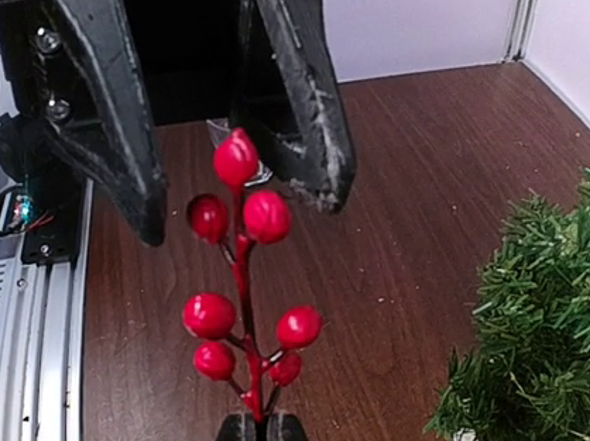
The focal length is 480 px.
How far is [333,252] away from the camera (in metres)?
0.489

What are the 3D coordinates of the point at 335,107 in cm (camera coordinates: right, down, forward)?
(0.8, -2.2, 9.3)

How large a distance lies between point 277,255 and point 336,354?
0.407 feet

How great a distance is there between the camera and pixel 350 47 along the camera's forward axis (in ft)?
2.358

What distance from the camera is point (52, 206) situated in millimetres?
509

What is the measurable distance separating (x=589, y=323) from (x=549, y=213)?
6.8 cm

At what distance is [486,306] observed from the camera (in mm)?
221

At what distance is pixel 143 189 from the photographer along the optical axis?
0.077m

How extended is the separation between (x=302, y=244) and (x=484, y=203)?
0.719ft

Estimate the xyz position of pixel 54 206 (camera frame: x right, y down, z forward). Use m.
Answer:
(-0.279, -0.013, 0.509)

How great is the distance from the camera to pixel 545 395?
0.578ft

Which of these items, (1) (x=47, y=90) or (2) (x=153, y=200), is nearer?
(2) (x=153, y=200)

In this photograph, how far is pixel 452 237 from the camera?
0.496 m

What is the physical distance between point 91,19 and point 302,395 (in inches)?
14.22

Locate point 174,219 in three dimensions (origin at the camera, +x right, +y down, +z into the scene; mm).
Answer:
(-134, -1, 521)

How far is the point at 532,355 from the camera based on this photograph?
8.14 inches

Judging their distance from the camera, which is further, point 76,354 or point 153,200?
point 76,354

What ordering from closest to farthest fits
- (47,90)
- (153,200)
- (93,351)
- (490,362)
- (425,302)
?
(153,200) → (47,90) → (490,362) → (93,351) → (425,302)

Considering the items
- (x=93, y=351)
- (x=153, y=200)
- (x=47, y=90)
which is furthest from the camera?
(x=93, y=351)

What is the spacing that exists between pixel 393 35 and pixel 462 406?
0.638 m

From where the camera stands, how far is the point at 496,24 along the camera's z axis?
0.749m

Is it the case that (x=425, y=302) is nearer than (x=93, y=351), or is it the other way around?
(x=93, y=351)

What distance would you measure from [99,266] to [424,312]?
332 mm
